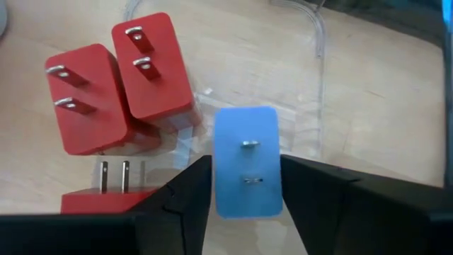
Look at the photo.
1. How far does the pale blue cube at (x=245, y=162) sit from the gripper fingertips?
~20 mm
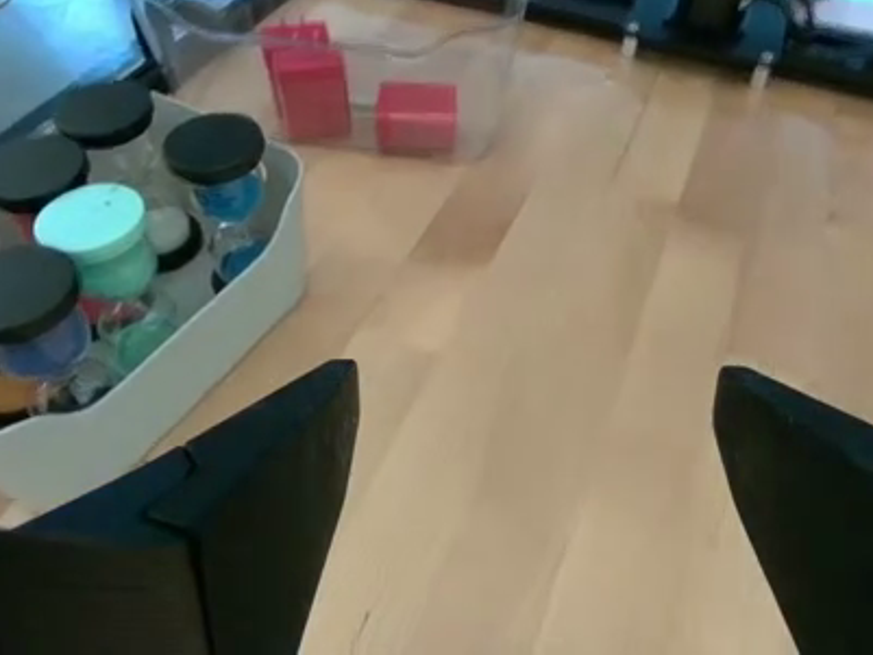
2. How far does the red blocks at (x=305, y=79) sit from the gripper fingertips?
~394 mm
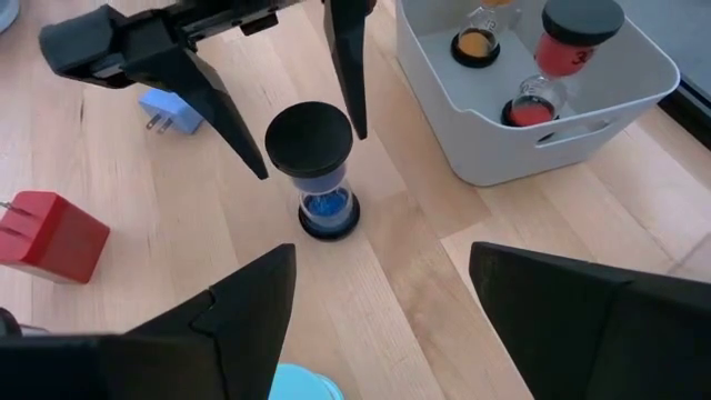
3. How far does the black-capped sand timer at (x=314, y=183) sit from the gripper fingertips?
~92 mm
